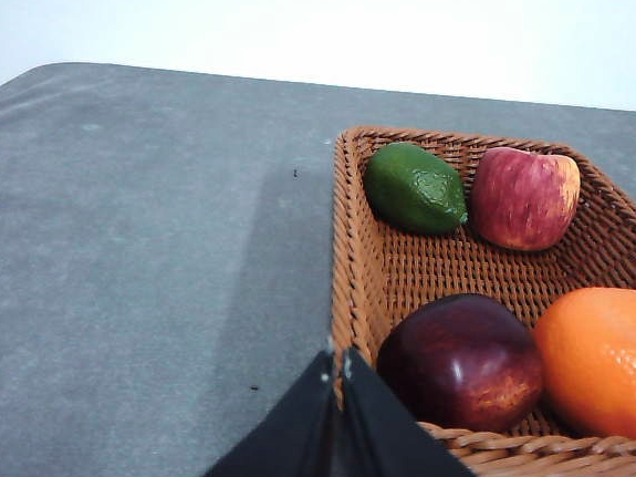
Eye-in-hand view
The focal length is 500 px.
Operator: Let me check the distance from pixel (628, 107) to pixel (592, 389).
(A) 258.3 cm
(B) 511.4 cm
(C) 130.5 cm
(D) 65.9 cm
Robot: (D) 65.9 cm
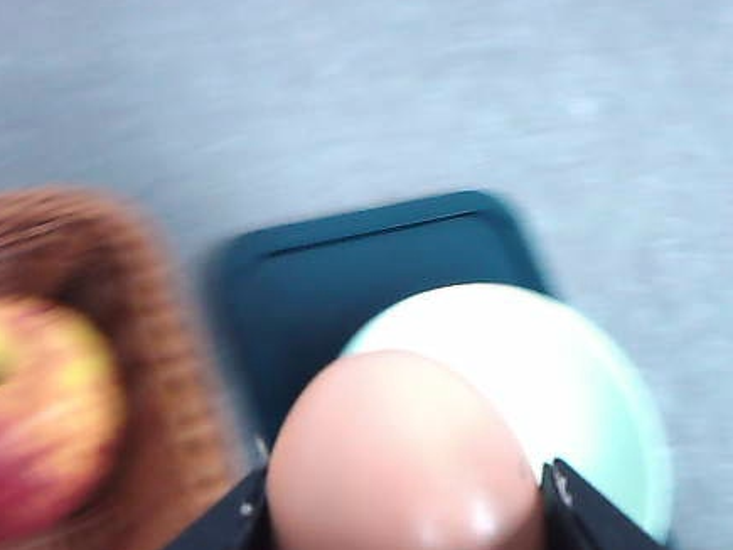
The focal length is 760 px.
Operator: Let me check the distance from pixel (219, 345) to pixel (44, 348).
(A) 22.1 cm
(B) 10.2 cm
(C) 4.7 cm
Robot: (B) 10.2 cm
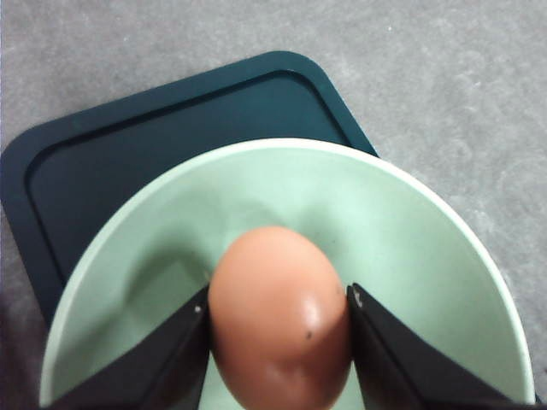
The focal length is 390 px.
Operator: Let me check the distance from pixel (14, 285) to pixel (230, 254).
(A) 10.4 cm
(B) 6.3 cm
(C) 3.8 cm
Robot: (A) 10.4 cm
